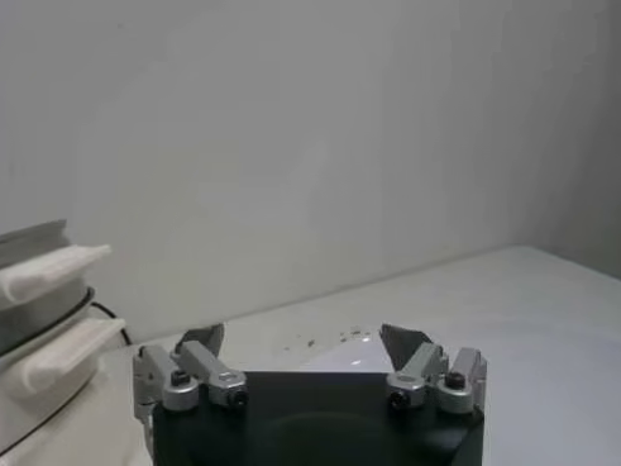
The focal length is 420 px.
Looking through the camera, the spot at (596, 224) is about 63.9 centimeters away.
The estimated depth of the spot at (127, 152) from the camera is 60.1 centimeters.
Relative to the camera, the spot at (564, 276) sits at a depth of 50.6 centimeters.
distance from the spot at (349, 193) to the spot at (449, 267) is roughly 18.4 centimeters
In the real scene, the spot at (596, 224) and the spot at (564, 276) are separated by 19.2 centimeters, point to point.
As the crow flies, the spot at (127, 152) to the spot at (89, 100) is 9.2 centimeters.
